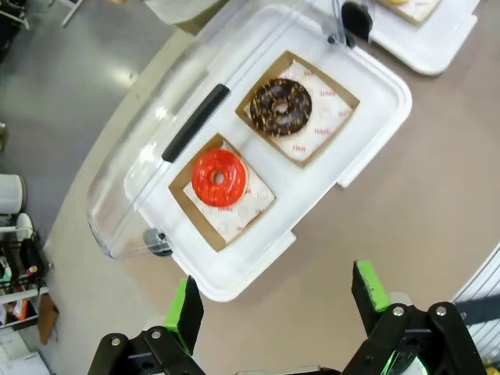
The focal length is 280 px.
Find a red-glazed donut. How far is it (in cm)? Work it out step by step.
Location: (223, 194)
Opposite edges: (214, 206), (224, 150)
Apparent size = √((224 - 214)² + (206 - 150)²) = 57 px
Physical size ≈ 8.7 cm
Distance from the camera = focal length × physical size / apparent size = 280 × 8.7 / 57 = 42.7 cm
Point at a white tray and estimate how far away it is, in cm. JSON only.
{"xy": [223, 273], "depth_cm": 45.2}
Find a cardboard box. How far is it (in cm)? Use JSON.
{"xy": [287, 58], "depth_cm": 40.2}
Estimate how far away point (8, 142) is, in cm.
248.5
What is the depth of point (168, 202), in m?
0.483
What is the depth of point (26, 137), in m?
2.277
